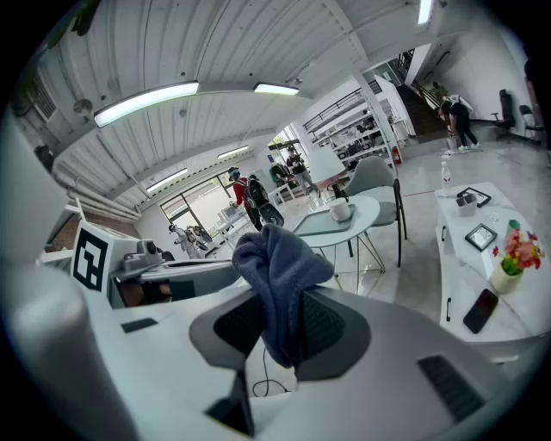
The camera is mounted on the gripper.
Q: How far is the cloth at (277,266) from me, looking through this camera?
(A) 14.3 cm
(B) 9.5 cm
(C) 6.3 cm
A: (B)
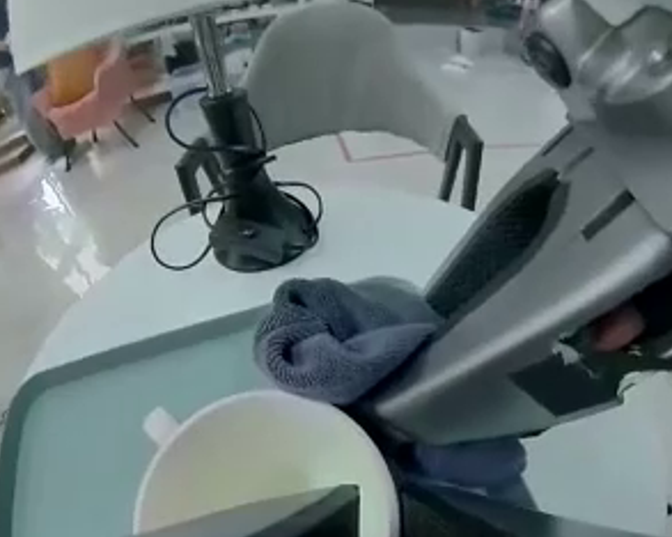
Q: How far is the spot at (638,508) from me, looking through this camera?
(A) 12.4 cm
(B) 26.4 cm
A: (A)
